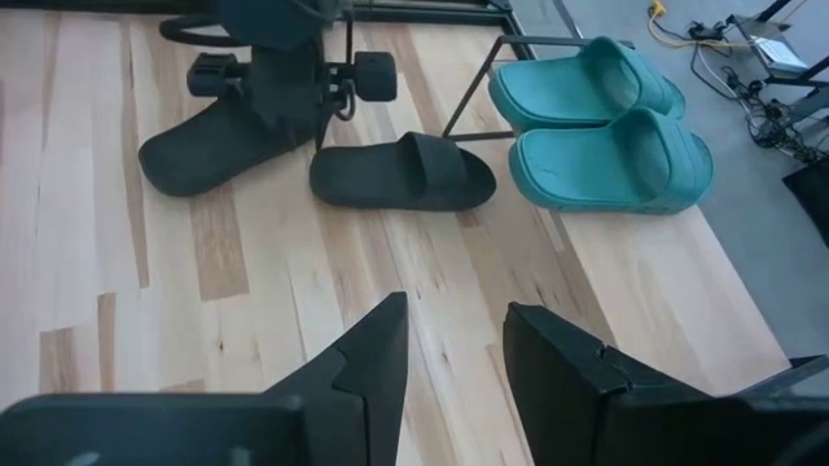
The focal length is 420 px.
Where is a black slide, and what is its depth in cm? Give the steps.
Location: (416, 174)
Edges: (401, 208), (404, 135)
Apparent size = sqrt((404 - 401)**2 + (208 - 135)**2) = 73 px
Real size ~ 9.6 cm
Distance from the camera = focal length * real size / apparent size = 420 * 9.6 / 73 = 55.2 cm
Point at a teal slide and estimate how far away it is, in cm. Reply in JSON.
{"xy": [631, 166], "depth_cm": 43.3}
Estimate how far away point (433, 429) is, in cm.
43.9
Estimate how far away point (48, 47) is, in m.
0.493
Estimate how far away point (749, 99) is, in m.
2.528
